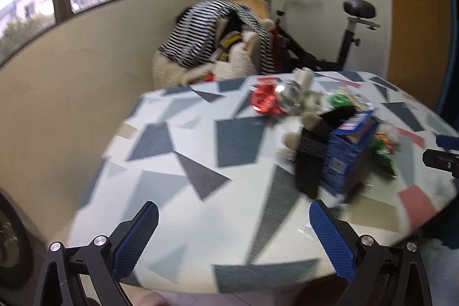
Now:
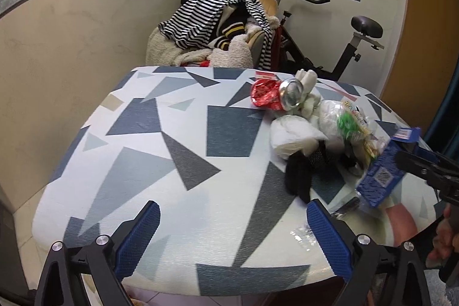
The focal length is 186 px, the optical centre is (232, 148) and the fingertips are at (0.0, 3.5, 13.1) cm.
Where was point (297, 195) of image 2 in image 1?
[304, 193]
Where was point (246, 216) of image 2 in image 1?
[256, 218]
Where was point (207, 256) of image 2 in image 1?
[222, 258]
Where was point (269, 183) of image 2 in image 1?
[276, 184]
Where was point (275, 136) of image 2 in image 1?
[277, 139]
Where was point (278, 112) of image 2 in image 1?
[280, 115]
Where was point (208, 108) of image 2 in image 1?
[215, 122]
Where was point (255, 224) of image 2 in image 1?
[264, 225]
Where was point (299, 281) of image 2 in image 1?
[309, 273]
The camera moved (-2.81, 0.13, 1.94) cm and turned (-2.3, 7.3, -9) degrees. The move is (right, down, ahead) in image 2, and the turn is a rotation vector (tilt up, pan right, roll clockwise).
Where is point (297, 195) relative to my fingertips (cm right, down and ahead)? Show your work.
In image 1: (304, 193)
Lens distortion: small
Without the rotation = (304, 193) rotated by (2.3, -7.3, 9) degrees = (271, 192)
Disparity in x = 271 − 297 = -26 px
Pixels from centre = 271 − 232 = 39 px
Depth = (focal length × move right − pixels from centre × move ahead) / disparity = (186 × (-2.81) − 39 × 1.94) / (-26) = (-522.66 − 75.66) / (-26) = -598.32 / (-26) = 23.0 cm
Right of the camera ≈ 8.7 cm
Down from the camera ≈ 6.3 cm
From the fingertips = (right, down, depth) − fingertips = (8.7, 6.3, 23.0) − (0.0, 3.5, 13.1) = (8.7, 2.8, 9.9) cm
If I closed now, would that point be between the fingertips? no
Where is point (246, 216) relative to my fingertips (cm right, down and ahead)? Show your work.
In image 1: (256, 218)
Lens distortion: small
Without the rotation = (256, 218) rotated by (2.3, -7.3, 9) degrees = (222, 210)
Disparity in x = 222 − 246 = -24 px
Pixels from centre = 222 − 232 = -10 px
Depth = (focal length × move right − pixels from centre × move ahead) / disparity = (186 × (-2.81) − (-10) × 1.94) / (-24) = (-522.66 − (-19.4)) / (-24) = -503.26 / (-24) = 21.0 cm
Right of the camera ≈ 1.7 cm
Down from the camera ≈ 8.1 cm
From the fingertips = (right, down, depth) − fingertips = (1.7, 8.1, 21.0) − (0.0, 3.5, 13.1) = (1.7, 4.6, 7.9) cm
If I closed now, would that point be between the fingertips? no
